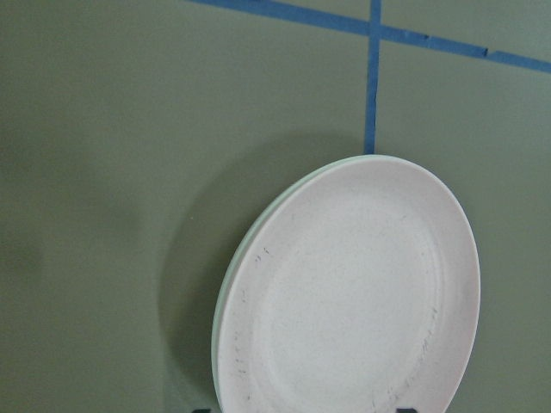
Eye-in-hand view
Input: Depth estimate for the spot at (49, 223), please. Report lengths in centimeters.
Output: About 21 cm.
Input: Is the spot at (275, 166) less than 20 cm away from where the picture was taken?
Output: No.
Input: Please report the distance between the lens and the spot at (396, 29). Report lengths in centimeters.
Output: About 30 cm.
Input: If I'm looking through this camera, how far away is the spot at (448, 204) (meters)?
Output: About 0.30 m.
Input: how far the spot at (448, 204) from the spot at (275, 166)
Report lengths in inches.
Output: About 5 in.
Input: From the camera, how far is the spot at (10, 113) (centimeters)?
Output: About 19 cm.
